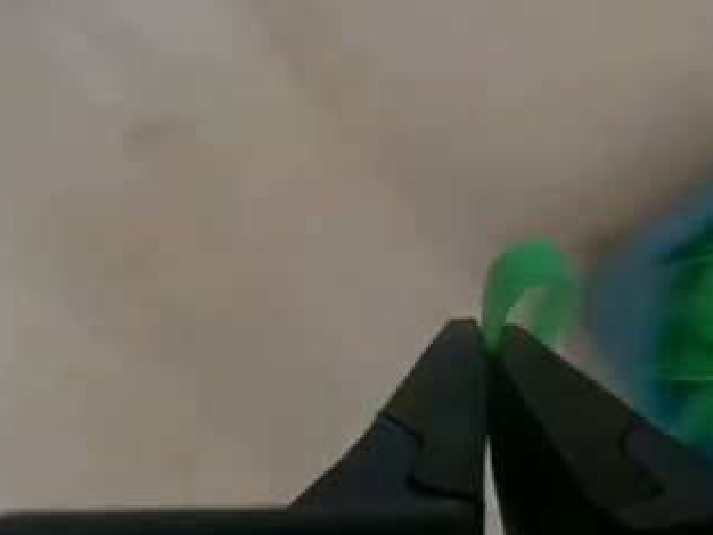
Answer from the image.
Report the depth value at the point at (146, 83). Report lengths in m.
Approx. 0.210 meters

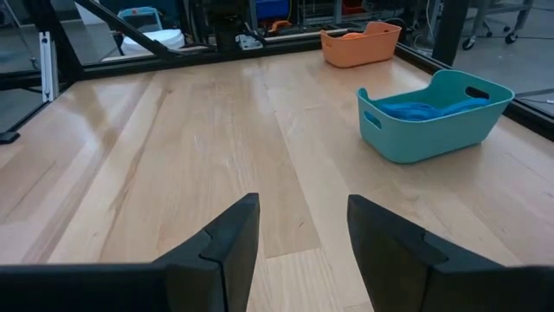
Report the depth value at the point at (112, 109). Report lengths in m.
Approx. 0.497 meters

